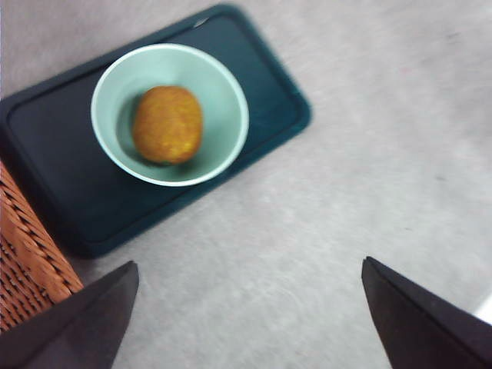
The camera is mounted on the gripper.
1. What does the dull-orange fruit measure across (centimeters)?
Approx. 5.8 centimetres.
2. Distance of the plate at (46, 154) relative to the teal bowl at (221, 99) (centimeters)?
Approx. 15.9 centimetres.
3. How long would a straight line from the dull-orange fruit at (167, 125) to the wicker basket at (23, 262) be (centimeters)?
Approx. 15.4 centimetres.
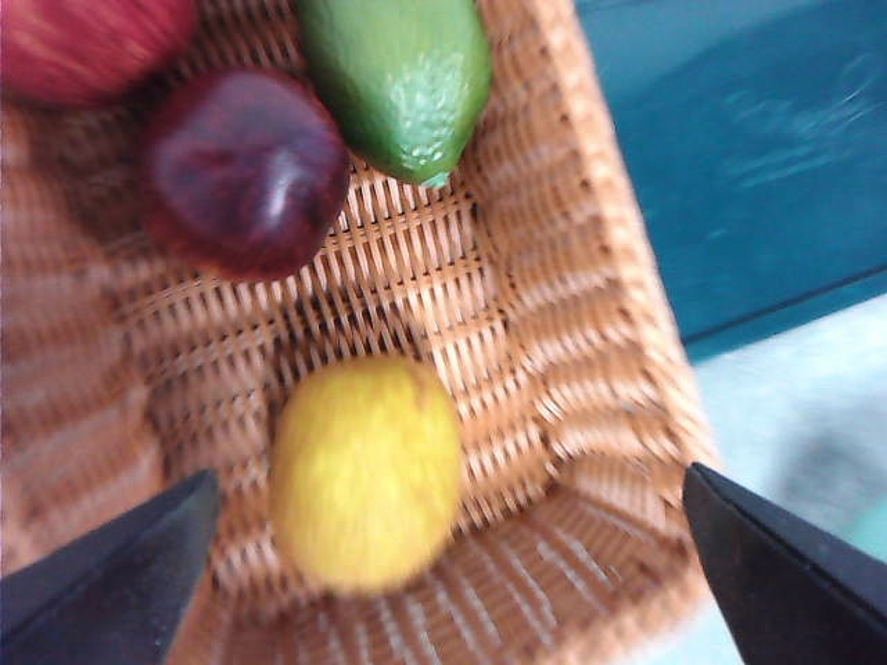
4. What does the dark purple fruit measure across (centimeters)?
Approx. 5.5 centimetres.
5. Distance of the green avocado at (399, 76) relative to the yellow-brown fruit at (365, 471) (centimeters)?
Approx. 11.4 centimetres.
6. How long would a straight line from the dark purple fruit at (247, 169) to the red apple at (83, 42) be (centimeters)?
Approx. 5.2 centimetres.
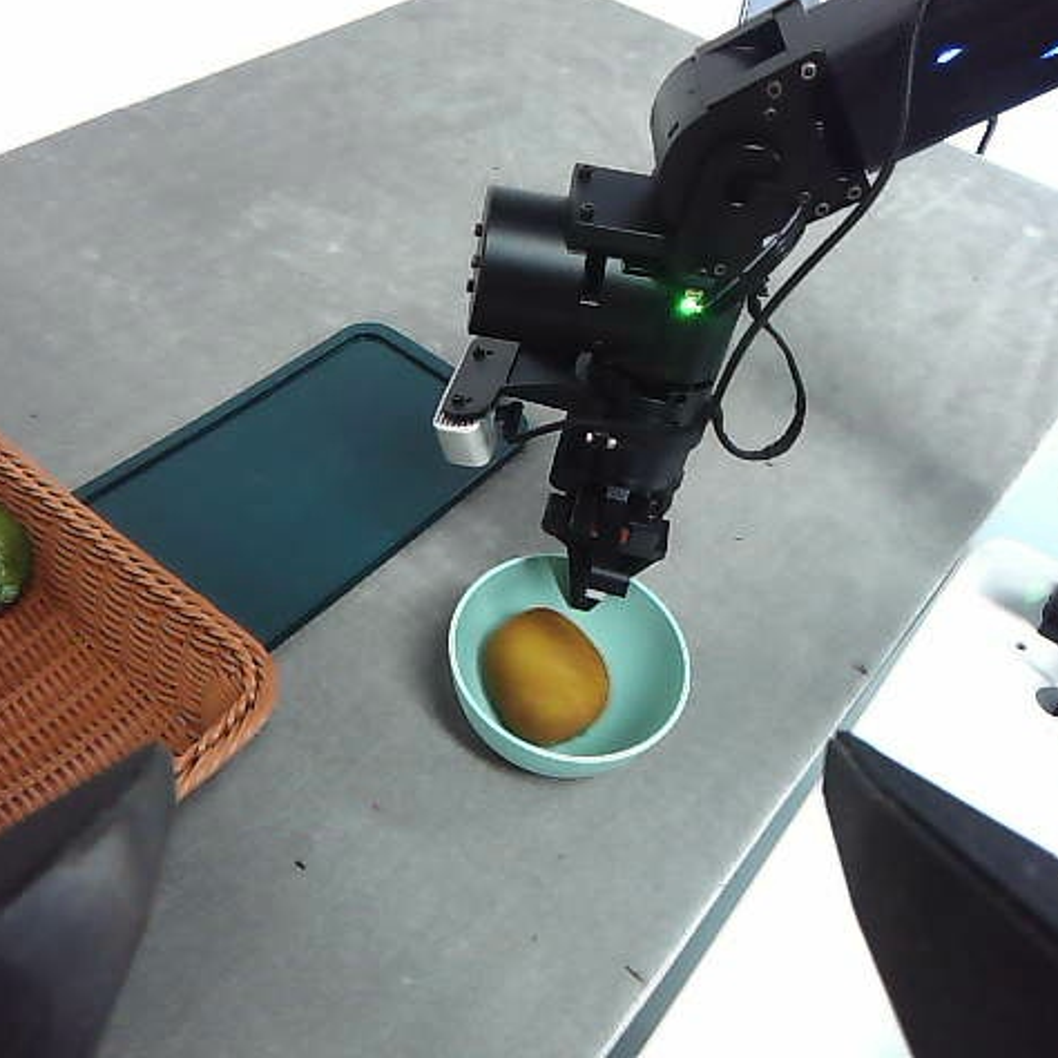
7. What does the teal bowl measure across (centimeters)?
Approx. 12.2 centimetres.
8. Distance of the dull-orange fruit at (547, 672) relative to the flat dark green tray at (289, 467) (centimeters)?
Approx. 23.0 centimetres.
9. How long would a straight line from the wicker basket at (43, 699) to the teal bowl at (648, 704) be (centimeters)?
Approx. 30.1 centimetres.
